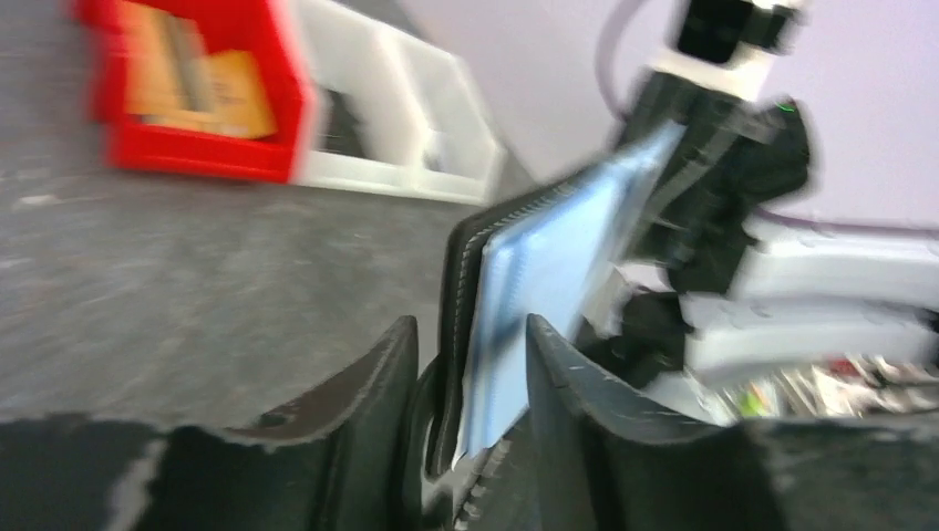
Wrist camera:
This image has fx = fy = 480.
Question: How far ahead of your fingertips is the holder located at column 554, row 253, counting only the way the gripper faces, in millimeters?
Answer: 13 mm

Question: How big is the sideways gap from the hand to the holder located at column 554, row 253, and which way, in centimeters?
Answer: right: 2.5 cm

